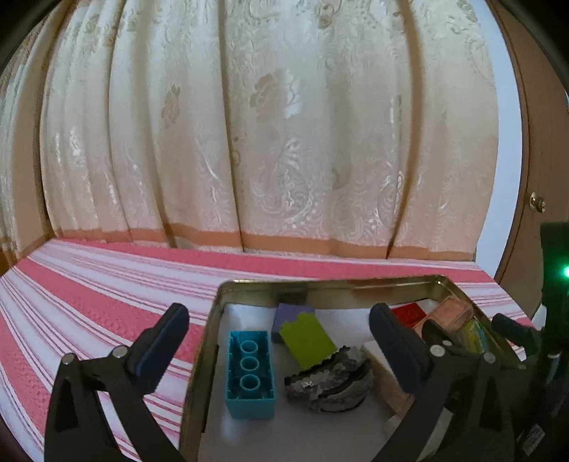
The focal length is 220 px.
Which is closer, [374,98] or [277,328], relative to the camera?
[277,328]

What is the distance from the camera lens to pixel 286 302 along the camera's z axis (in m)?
0.235

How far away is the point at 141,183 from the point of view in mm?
326

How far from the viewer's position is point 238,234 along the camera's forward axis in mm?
376

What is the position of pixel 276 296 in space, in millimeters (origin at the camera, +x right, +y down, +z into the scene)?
(-2, 59, 232)

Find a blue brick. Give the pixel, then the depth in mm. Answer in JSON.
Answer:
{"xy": [251, 372], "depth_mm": 128}

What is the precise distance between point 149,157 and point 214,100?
0.539 feet

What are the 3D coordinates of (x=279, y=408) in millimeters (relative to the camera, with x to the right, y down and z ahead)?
(1, 131, 136)

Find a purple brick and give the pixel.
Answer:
(289, 316)

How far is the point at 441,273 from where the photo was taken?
1.081 feet

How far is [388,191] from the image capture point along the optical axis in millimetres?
316

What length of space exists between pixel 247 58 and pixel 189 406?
0.418 metres

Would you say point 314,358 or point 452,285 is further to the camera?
point 452,285

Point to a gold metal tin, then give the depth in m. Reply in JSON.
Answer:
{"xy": [320, 284], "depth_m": 0.232}

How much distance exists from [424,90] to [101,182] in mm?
608

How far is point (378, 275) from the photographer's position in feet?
1.074

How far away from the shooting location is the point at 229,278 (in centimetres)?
31.1

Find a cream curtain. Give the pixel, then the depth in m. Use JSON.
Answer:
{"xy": [248, 142], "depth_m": 0.312}

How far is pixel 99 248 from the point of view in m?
0.365

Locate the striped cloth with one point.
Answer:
[89,301]

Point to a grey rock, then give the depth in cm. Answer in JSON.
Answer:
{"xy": [330, 384], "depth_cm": 12.9}

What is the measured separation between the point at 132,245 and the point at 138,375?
424mm

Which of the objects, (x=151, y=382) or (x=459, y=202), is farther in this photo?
(x=459, y=202)
